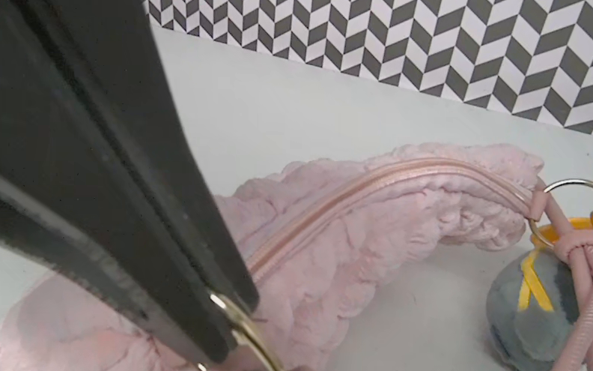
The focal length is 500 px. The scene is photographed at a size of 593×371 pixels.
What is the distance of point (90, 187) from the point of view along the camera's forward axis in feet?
0.226

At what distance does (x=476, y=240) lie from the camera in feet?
0.803

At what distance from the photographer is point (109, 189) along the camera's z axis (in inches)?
2.81

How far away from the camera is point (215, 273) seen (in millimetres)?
89

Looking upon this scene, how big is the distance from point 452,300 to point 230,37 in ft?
1.442

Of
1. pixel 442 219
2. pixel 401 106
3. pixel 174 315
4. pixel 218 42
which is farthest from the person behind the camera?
pixel 218 42

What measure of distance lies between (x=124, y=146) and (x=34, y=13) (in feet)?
0.071

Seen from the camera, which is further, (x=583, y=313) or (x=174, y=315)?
(x=583, y=313)

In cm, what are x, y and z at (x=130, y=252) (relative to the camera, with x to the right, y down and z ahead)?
(-2.7, 1.0, 7.7)

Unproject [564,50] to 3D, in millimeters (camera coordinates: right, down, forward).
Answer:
(234, -116, 545)

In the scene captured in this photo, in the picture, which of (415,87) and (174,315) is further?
(415,87)

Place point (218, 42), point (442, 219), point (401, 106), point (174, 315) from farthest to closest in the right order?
point (218, 42) → point (401, 106) → point (442, 219) → point (174, 315)

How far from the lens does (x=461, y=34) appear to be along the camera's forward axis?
56.8cm

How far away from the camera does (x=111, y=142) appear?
0.071 m

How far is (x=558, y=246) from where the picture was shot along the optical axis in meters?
0.269

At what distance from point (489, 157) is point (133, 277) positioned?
185mm

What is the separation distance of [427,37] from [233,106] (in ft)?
0.690

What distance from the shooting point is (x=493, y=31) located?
0.557m

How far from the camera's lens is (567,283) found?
10.71 inches

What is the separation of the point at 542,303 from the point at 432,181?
107 millimetres

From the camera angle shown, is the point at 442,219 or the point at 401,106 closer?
the point at 442,219

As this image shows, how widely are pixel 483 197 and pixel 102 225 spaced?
0.612ft

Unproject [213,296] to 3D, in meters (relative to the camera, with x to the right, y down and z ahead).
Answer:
(-0.016, 0.019, 0.092)
